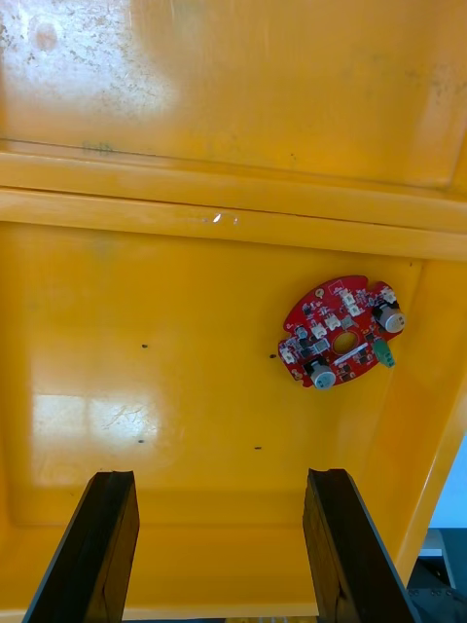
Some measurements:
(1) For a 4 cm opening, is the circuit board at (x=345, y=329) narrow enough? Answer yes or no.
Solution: no
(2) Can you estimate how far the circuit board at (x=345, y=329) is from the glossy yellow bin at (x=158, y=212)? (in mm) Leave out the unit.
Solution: 162
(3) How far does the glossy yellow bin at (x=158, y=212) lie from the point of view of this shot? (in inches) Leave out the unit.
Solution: 7.2
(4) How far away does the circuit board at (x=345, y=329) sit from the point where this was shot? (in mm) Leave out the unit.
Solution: 273
